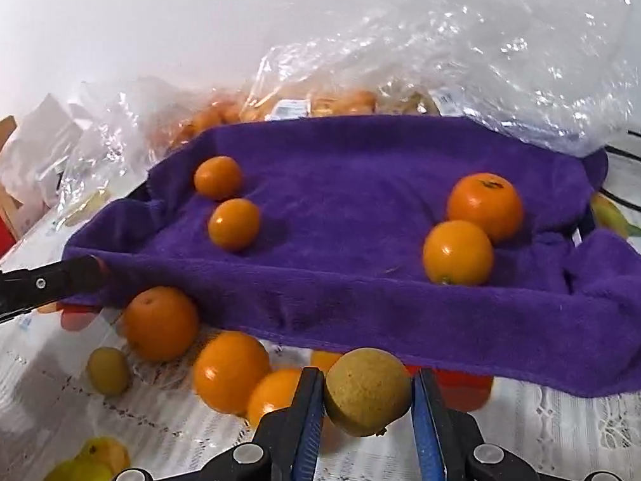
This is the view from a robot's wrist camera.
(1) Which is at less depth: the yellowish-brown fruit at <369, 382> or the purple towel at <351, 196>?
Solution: yellowish-brown fruit
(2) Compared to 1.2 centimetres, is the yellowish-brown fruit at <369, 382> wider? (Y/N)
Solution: Y
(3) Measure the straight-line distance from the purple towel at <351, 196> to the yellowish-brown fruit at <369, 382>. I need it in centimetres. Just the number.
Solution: 19.2
